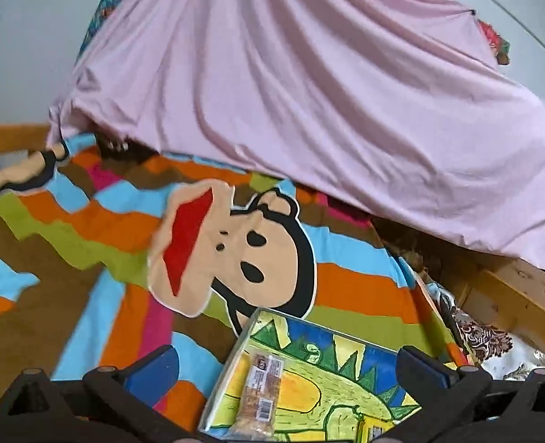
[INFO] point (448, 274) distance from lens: 880 millimetres
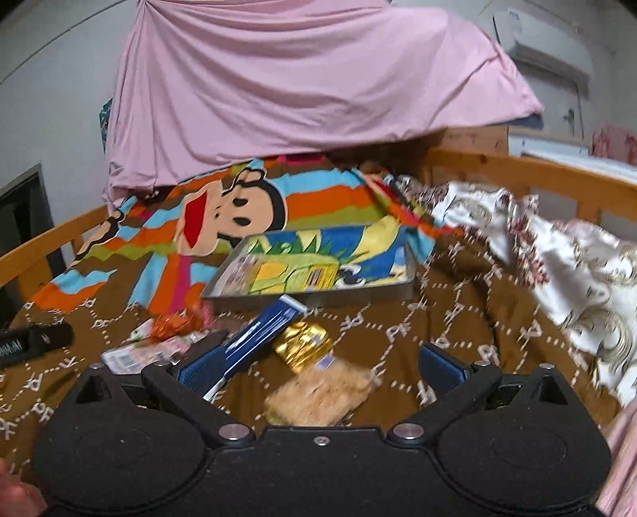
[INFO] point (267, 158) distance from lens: 882 millimetres
